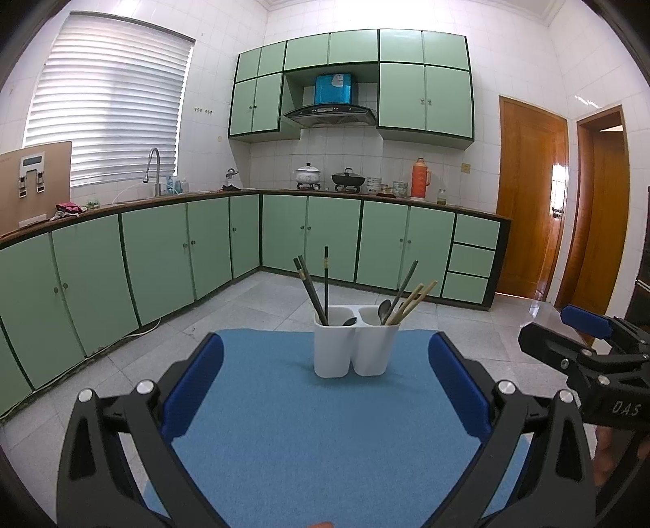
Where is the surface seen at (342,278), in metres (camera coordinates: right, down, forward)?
(0.138, 0.092, 2.145)

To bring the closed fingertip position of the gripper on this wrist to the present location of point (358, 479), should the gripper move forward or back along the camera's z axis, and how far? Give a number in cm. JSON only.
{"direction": "forward", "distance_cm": 10.9}

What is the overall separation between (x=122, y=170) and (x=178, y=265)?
89.4 centimetres

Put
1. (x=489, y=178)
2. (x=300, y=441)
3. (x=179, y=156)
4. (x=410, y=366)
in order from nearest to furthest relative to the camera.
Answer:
(x=300, y=441) → (x=410, y=366) → (x=179, y=156) → (x=489, y=178)

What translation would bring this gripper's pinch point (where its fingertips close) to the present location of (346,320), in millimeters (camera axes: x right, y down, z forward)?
(37, 64, 328)

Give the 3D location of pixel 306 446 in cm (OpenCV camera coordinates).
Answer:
(-3.0, 25.9, 29.4)

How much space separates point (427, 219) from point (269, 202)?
4.485 ft

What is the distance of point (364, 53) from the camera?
1.557 meters

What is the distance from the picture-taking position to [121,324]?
1.040m

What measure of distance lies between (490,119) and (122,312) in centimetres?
329.4

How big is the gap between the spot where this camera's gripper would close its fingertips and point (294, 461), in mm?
274

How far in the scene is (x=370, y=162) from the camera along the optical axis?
7.507 feet

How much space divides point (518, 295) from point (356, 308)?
8.513ft

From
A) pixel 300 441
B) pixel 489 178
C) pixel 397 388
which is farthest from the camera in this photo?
pixel 489 178

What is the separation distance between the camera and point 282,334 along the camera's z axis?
57.5 centimetres

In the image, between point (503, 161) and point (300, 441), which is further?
point (503, 161)

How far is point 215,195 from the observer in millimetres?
1646

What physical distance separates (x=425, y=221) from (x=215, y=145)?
2.094m

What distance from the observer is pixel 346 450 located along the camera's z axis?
29.0 cm

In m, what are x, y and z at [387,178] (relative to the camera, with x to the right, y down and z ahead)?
(0.591, -0.861, 2.280)

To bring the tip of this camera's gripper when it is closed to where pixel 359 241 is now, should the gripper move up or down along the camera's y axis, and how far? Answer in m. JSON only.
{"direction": "up", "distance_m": 0.239}

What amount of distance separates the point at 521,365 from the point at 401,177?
75.24 inches

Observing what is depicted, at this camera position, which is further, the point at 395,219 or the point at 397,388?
the point at 395,219

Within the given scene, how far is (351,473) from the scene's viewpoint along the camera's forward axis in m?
0.250

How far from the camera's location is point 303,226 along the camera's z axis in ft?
6.993

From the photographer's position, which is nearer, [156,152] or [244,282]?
[156,152]

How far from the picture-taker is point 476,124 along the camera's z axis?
5.874 feet
